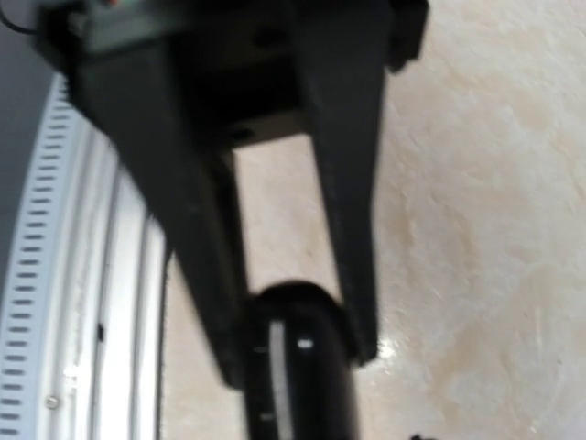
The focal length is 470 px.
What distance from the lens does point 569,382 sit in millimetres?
316

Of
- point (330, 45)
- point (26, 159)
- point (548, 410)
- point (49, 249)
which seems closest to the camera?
point (330, 45)

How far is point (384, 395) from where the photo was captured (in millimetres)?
312

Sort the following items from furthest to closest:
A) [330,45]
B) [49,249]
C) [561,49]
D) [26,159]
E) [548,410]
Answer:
1. [561,49]
2. [26,159]
3. [49,249]
4. [548,410]
5. [330,45]

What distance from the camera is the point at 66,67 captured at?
110mm

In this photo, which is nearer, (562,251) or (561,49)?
(562,251)

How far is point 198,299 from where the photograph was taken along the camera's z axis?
0.098 metres

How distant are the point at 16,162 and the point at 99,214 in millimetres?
104

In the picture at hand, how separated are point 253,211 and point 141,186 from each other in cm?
27.3

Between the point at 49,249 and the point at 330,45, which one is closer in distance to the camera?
the point at 330,45

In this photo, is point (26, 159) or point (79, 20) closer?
point (79, 20)

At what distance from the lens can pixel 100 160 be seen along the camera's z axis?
0.382 m

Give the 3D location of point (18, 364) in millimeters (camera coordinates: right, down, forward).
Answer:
(-200, 106, 309)

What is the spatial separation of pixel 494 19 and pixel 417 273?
323mm

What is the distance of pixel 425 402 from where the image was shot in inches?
12.22

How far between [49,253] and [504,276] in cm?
36.2

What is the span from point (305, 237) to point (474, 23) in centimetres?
31.9

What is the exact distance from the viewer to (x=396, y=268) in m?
0.352

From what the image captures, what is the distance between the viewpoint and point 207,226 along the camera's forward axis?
98 millimetres

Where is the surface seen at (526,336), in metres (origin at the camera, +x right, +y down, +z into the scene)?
(0.183, 0.089, 0.331)

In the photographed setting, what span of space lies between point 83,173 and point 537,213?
391 millimetres

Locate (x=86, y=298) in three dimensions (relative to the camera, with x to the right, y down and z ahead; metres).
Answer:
(-0.152, 0.059, 0.333)

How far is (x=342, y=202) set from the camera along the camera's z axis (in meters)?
0.092
